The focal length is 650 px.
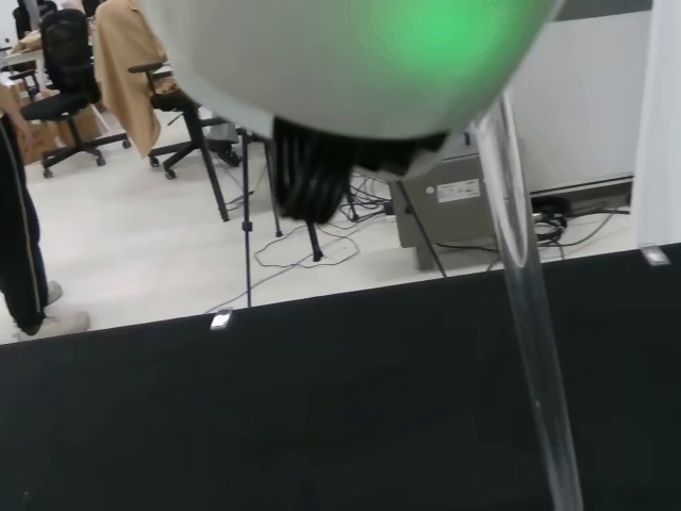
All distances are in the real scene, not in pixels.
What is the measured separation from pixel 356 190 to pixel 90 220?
1533 millimetres

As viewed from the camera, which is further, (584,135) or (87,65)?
(87,65)

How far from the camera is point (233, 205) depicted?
11.144ft

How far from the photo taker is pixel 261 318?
77.7 centimetres

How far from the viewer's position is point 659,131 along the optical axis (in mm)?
1676

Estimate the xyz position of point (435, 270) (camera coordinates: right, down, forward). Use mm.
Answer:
(338, 53, 2386)

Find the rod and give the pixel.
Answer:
(529, 318)

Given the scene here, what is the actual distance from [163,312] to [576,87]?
1.713 meters

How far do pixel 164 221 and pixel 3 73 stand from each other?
3.238 meters

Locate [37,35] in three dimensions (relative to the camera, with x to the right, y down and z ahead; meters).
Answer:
(-2.559, -1.853, 5.491)

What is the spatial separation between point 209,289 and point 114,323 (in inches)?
14.85

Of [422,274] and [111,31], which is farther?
[111,31]

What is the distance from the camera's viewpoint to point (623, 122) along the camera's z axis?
7.575ft

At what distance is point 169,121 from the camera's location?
4.526 metres

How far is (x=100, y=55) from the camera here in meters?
3.749

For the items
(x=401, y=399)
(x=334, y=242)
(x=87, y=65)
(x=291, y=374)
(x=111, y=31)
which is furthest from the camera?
(x=87, y=65)

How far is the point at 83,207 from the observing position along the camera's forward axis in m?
3.897

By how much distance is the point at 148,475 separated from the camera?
572mm
